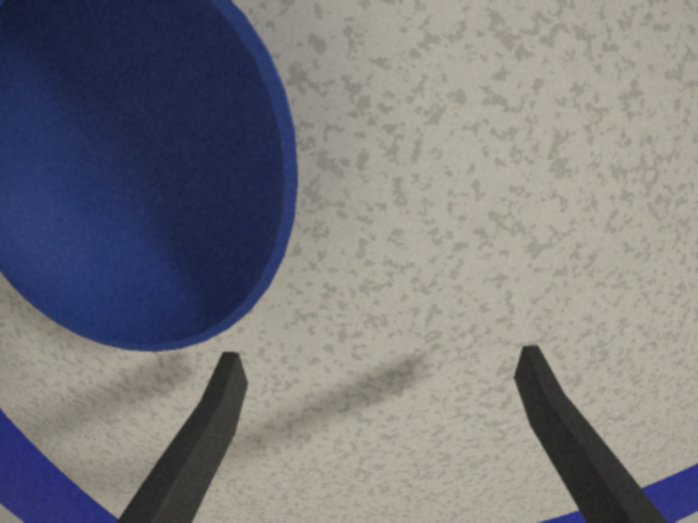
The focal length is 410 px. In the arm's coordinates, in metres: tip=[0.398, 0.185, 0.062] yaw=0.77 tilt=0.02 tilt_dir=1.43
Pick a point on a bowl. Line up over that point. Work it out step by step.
Bowl: at (127, 163)
Spot straight below the gripper: (378, 330)
Gap right in the image ≈ -0.080 m
Gap up in the image ≈ 0.072 m
Image right, in the arm's axes = (cos(yaw), sin(yaw)) = (cos(0.77), sin(0.77)) = (0.718, 0.696)
Image up, in the arm's axes = (-sin(yaw), cos(yaw)) = (-0.696, 0.718)
Move = gap right × image right + gap up × image up = -0.080 × (0.718, 0.696) + 0.072 × (-0.696, 0.718) = (-0.108, -0.004) m
Goal = tip + move = (0.398, 0.185) + (-0.108, -0.004) = (0.290, 0.181) m
Length of the move = √((-0.108)² + (-0.004)²) = 0.108 m
Lined up before the move (within 0.02 m)? 0.108 ≥ 0.02, so no
